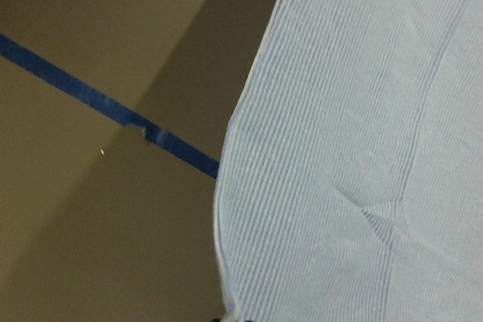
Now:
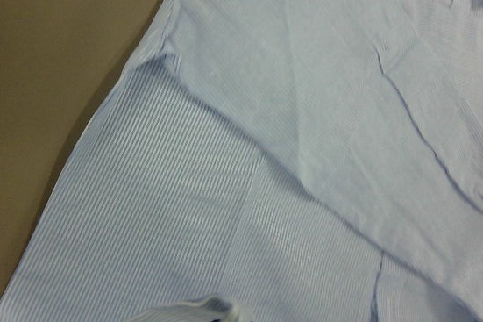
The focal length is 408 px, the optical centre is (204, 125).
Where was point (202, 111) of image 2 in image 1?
out of view
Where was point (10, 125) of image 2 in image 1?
out of view
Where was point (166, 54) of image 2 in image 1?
out of view
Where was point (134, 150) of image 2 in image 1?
out of view
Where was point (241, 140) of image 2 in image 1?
out of view
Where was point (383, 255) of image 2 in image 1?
out of view
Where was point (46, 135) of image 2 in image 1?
out of view
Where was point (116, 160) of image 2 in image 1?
out of view
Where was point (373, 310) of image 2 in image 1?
out of view
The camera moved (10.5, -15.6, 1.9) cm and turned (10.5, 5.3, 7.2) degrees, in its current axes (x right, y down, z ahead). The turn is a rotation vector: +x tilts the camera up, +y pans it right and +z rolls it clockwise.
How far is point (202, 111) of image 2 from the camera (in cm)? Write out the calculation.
In image 1: out of view, so can't triangulate
Depth by eye: about 30.2 cm
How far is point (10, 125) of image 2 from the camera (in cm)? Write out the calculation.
In image 1: out of view, so can't triangulate
Depth by eye: about 25.8 cm
